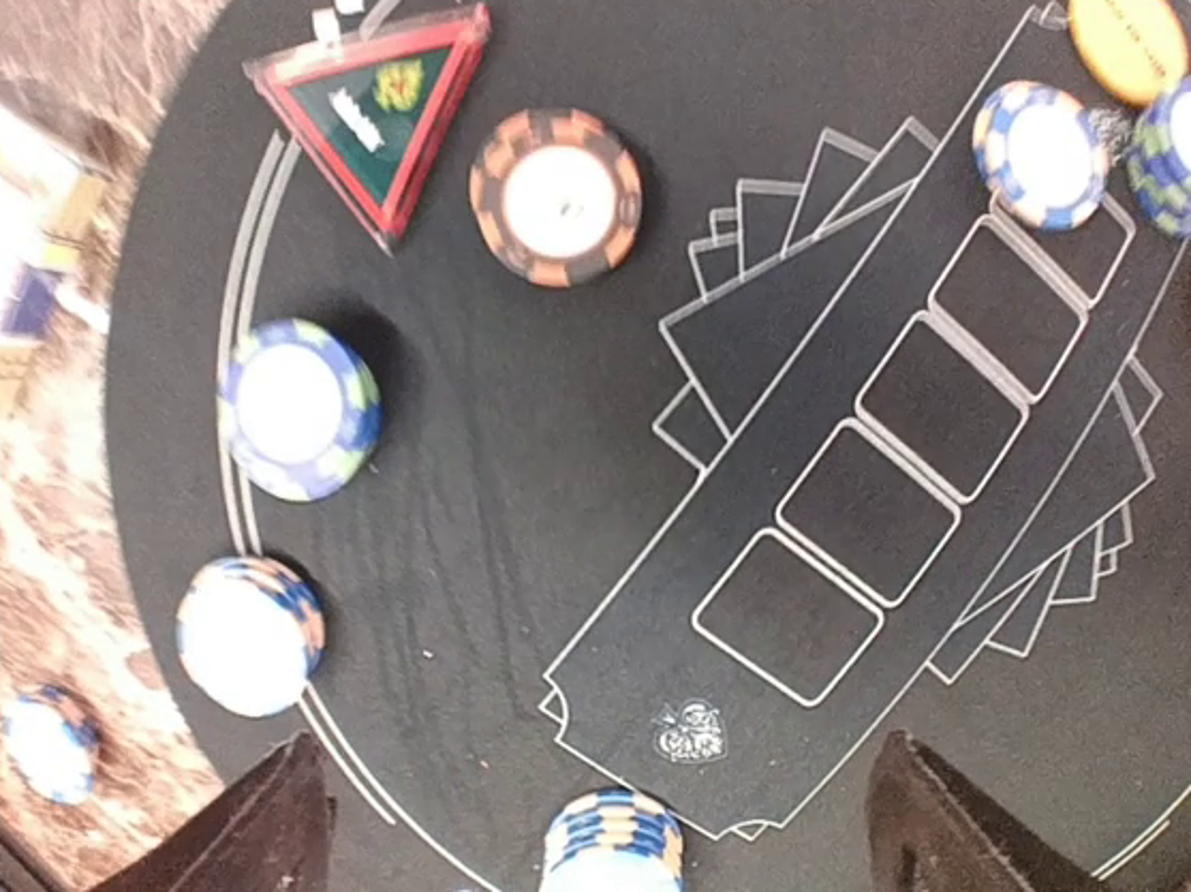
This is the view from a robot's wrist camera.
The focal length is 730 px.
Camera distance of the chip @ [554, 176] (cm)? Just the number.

17.1

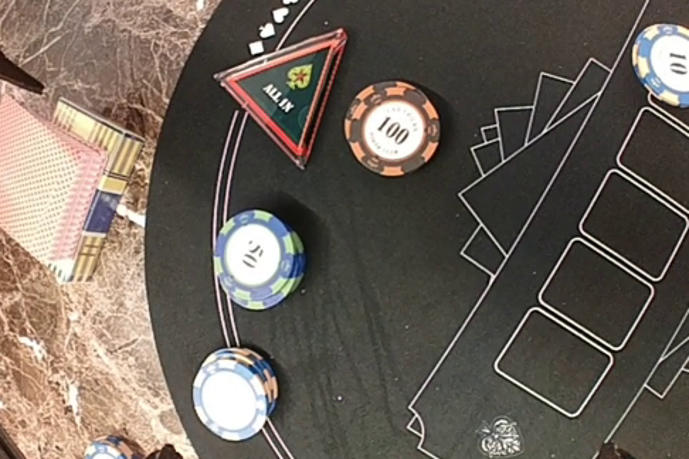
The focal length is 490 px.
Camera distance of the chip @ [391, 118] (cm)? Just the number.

20.7

